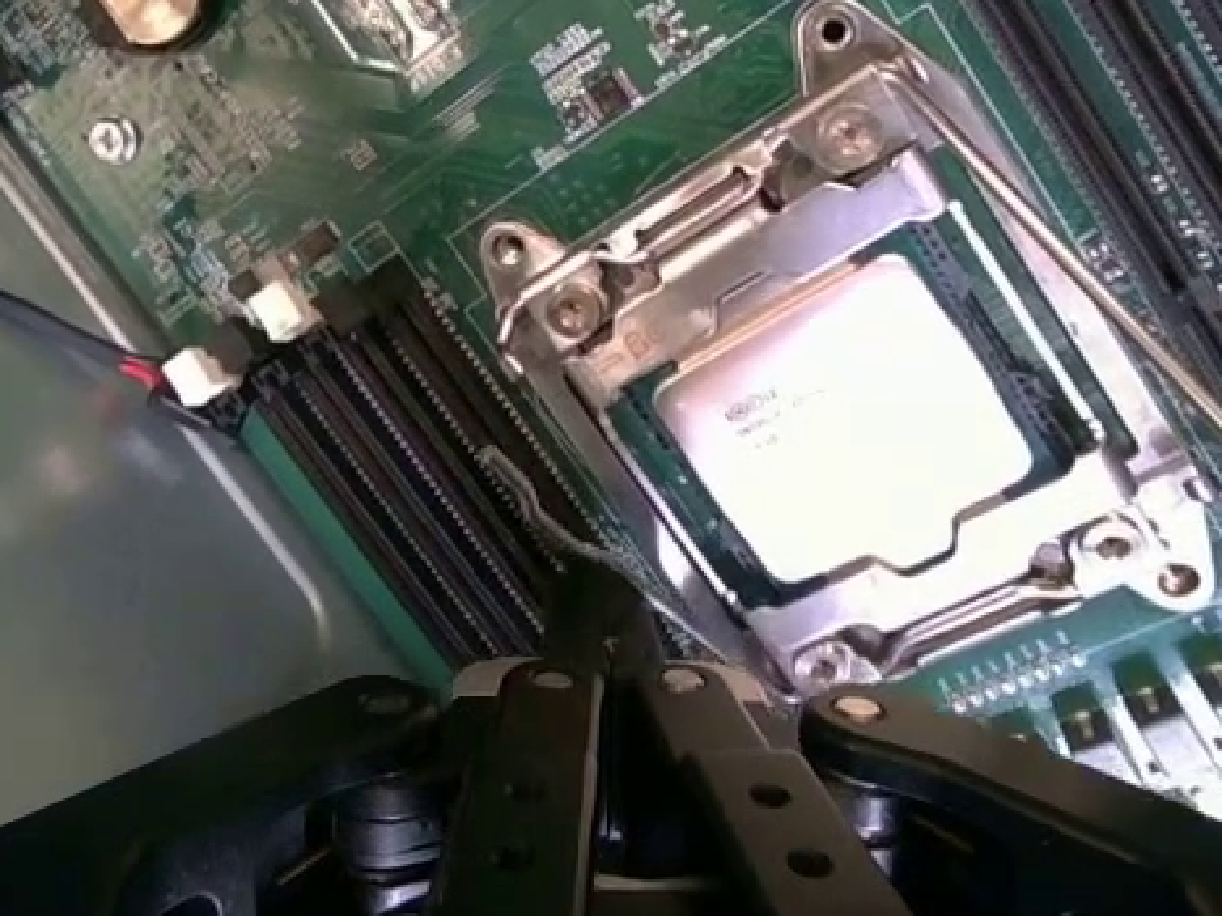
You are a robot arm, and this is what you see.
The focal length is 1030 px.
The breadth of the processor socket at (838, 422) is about 4.2cm.
